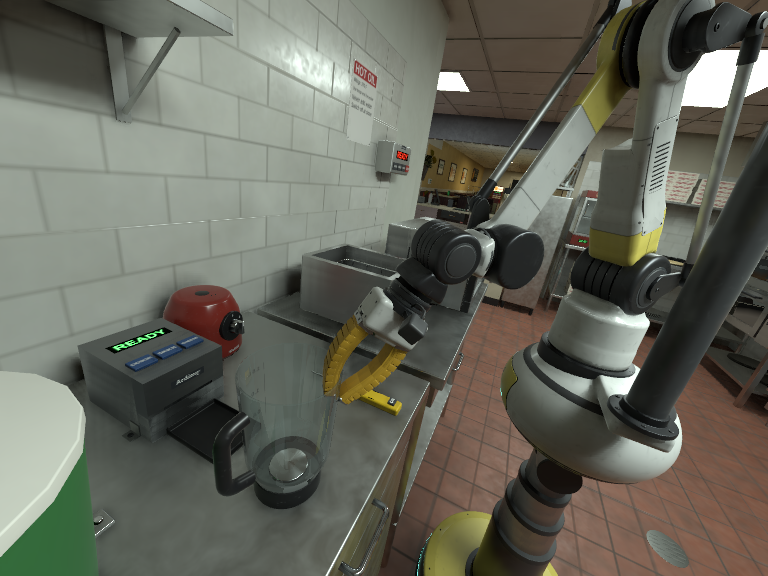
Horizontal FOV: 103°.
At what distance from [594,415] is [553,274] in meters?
4.31

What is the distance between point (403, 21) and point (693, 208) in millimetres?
4201

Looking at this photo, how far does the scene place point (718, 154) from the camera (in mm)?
455

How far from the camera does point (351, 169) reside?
52.35 inches

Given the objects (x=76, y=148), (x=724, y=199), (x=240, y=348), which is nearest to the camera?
(x=76, y=148)

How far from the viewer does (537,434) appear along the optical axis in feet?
2.00

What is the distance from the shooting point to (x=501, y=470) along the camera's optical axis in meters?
1.64

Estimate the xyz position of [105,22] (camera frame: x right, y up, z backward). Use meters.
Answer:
(-0.455, 0.434, -0.504)

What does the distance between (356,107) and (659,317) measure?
430.1 cm

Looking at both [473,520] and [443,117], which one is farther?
[443,117]

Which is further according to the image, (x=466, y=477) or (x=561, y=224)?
(x=561, y=224)

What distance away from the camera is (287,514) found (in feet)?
1.46

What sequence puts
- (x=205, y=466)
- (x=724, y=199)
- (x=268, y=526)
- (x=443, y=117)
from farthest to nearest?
(x=443, y=117) > (x=724, y=199) > (x=205, y=466) > (x=268, y=526)

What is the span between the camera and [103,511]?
409 millimetres

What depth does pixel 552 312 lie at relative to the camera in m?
4.05

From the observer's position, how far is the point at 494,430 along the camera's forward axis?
1.91 metres

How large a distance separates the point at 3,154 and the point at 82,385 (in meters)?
0.42

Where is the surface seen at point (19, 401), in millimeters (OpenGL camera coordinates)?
(-354, -110, -300)

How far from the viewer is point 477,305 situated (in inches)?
52.93

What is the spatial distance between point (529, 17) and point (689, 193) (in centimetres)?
304.0

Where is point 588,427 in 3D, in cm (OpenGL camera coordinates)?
(36.6, -25.0, -55.3)

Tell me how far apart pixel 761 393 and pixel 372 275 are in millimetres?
3549

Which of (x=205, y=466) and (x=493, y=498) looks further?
(x=493, y=498)
